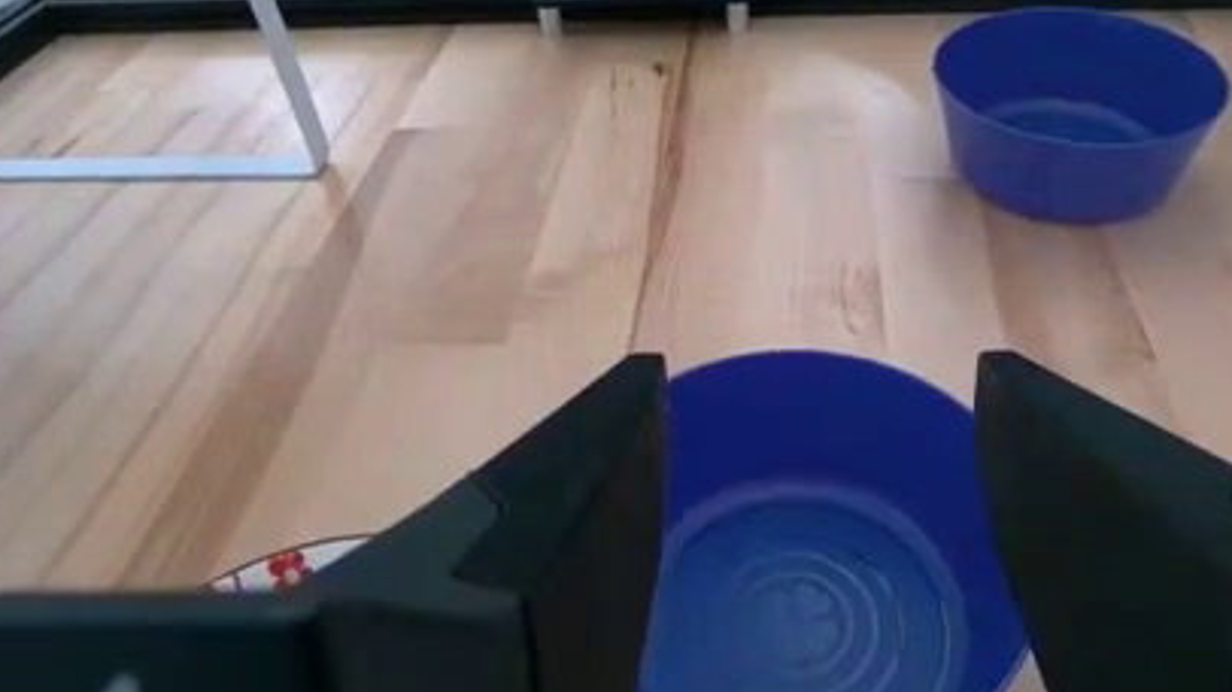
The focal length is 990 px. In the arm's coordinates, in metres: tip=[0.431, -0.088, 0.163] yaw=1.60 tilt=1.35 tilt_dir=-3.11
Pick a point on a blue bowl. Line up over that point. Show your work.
Blue bowl: pixel (820, 559)
Spot straight below the gripper: below the picture
Error right in the picture: about 0.011 m
Error up in the picture: about 0.104 m
Picture right, in the arm's axes = (cos(yaw), sin(yaw)) = (cos(1.60), sin(1.60)) = (-0.029, 1.000)
Picture up, in the arm's axes = (-sin(yaw), cos(yaw)) = (-1.000, -0.029)
Move = error right * picture right + error up * picture up = 0.011 * (-0.029, 1.000) + 0.104 * (-1.000, -0.029) = (-0.104, 0.008) m
Goal = tip + move = (0.431, -0.088) + (-0.104, 0.008) = (0.327, -0.080) m
Distance to move = sqrt((-0.104)^2 + 0.008^2) = 0.104 m
Already lined up (within 0.02 m)? 0.104 >= 0.02, so no
